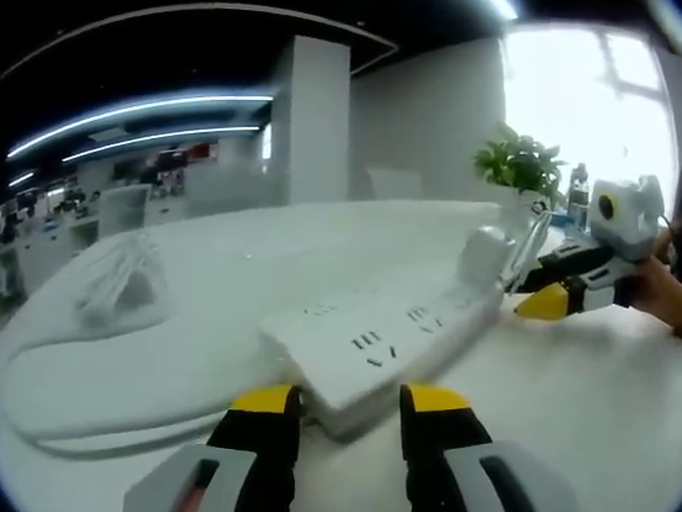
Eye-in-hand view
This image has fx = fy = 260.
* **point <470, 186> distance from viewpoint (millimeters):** 2101
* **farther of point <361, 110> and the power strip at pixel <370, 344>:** point <361, 110>
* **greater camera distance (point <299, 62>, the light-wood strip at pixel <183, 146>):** not in frame
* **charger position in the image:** <482, 253>
